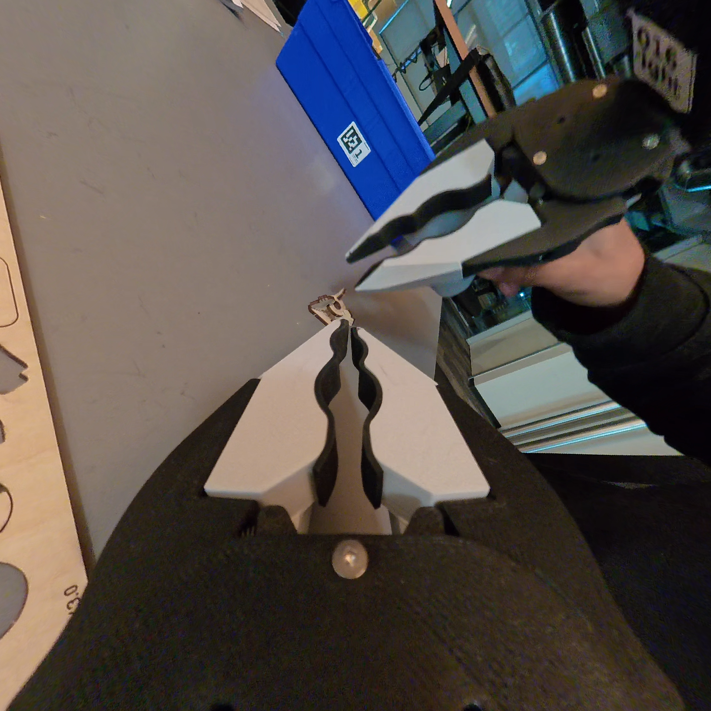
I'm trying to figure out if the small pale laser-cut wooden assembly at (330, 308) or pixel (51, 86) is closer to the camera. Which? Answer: Pixel (51, 86).
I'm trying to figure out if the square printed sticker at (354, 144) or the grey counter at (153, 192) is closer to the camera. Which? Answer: The grey counter.
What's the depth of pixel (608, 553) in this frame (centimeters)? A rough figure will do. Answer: 19 centimeters.
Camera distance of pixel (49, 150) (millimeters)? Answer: 118 millimeters.
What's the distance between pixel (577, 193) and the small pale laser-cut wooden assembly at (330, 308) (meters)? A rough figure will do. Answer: 0.16 meters.
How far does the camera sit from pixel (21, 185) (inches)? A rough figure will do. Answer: 4 inches.
